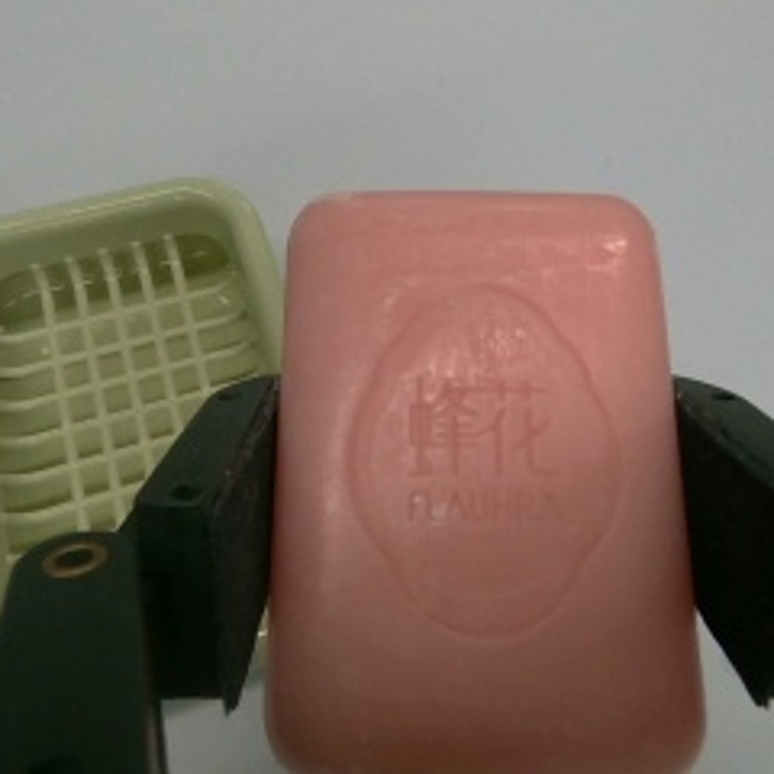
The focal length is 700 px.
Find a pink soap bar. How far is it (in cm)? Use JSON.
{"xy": [485, 643], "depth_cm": 7.4}
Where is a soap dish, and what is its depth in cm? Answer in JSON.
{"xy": [101, 301], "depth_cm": 18.6}
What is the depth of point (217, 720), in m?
0.163
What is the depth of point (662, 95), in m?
0.251
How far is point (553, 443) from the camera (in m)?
0.079
